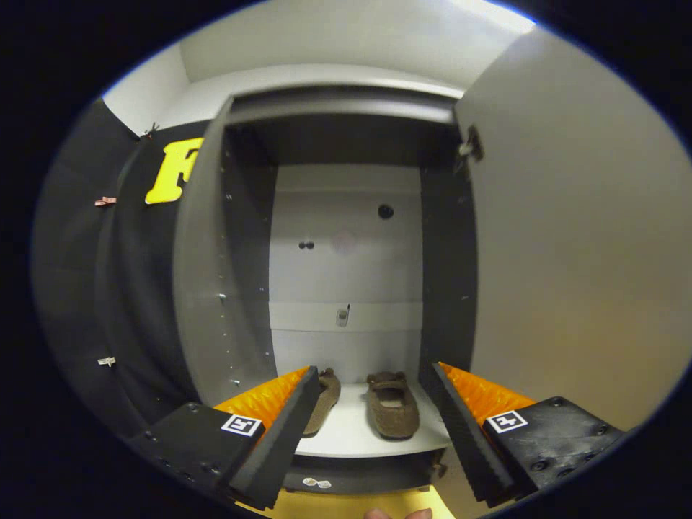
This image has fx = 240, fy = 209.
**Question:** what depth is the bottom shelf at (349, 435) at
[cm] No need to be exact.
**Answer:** 27 cm.

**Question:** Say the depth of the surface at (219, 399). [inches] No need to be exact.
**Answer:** Maybe 9 in.

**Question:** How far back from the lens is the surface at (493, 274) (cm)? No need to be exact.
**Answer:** About 22 cm from the camera.

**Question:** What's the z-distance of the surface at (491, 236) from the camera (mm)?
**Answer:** Estimated at 223 mm.

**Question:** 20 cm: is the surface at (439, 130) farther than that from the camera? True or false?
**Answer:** true

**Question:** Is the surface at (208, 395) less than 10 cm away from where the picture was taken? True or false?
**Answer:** false

